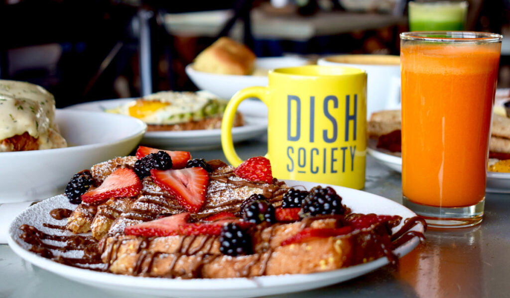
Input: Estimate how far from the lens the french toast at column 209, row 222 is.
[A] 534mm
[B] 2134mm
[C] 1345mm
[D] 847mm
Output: A
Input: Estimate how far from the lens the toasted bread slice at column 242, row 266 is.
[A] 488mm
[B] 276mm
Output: A
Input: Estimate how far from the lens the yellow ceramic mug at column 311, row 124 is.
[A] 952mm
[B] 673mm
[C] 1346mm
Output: B
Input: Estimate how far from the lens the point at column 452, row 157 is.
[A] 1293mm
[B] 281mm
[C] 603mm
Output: C
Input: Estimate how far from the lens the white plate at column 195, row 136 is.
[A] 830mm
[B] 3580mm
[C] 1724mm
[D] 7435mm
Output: A
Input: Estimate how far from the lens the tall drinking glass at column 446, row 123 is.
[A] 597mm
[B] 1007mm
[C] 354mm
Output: A
